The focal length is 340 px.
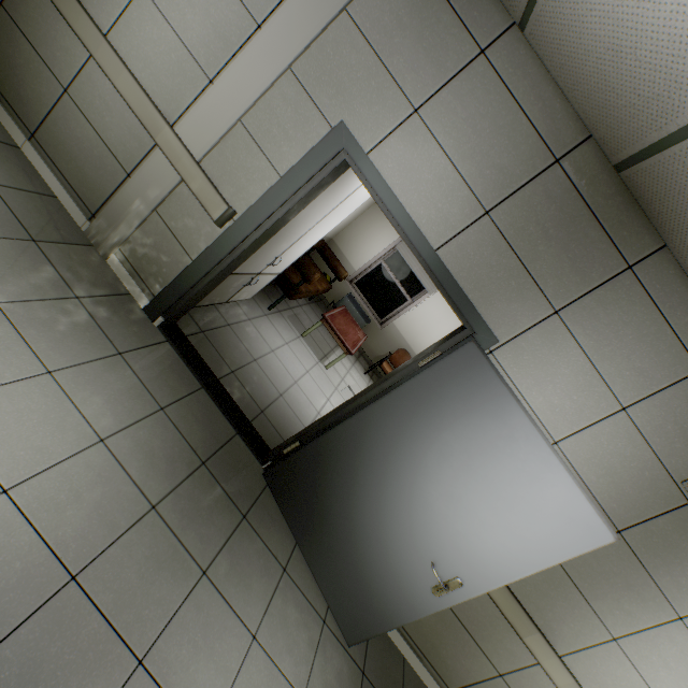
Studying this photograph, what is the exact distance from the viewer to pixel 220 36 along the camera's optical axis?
241 cm

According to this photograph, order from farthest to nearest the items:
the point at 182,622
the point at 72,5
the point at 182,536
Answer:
the point at 72,5
the point at 182,536
the point at 182,622

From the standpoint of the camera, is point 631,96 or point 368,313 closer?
point 631,96

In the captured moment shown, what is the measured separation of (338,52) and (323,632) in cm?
406

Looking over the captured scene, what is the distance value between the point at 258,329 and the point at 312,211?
185 centimetres

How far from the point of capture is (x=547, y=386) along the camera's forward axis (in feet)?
7.95

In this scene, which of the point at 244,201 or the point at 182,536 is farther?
the point at 244,201

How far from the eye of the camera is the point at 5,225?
2.35 meters

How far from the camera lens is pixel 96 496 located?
6.05ft

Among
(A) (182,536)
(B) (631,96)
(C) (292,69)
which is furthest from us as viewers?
(C) (292,69)

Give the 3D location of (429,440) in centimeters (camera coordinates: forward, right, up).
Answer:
(244, 61, -68)

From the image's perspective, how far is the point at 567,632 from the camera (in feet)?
9.03

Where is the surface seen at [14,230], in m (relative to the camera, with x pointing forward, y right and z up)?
(2.38, -2.28, 0.78)

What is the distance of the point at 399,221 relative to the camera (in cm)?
239

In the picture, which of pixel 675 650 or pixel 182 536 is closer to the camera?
pixel 182 536

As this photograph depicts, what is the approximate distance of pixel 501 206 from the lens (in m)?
2.26

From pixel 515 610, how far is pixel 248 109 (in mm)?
4327

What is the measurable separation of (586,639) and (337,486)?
2.33 metres

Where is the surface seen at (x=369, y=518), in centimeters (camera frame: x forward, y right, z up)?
(258, 19, -131)

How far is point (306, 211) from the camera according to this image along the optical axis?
3082 mm

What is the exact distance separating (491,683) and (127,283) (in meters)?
4.67

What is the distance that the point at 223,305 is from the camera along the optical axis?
4078 millimetres

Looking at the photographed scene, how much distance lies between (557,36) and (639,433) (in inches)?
97.5
